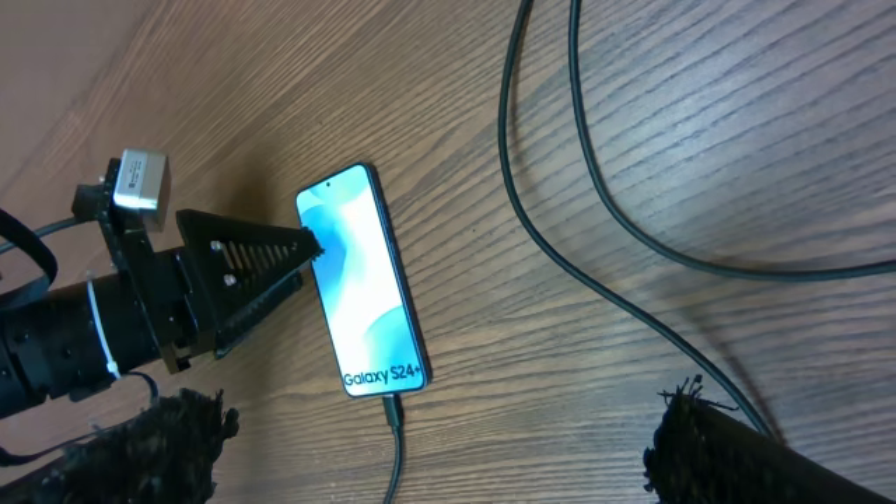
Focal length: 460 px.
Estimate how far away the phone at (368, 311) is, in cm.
32.0
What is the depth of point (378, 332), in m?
0.313
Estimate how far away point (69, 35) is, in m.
0.493
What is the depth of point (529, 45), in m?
0.254
